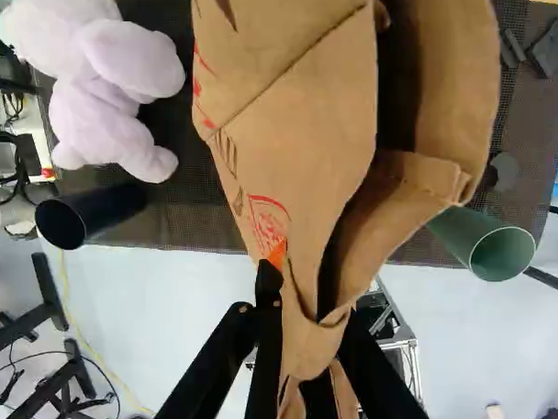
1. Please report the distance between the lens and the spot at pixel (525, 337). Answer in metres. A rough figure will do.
1.11
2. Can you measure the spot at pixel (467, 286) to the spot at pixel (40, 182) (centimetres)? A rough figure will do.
188
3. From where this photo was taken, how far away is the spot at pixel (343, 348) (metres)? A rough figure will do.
0.11
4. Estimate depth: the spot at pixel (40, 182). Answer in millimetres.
727
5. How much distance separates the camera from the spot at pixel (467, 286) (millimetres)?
1088
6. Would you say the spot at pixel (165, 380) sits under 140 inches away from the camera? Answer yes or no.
yes
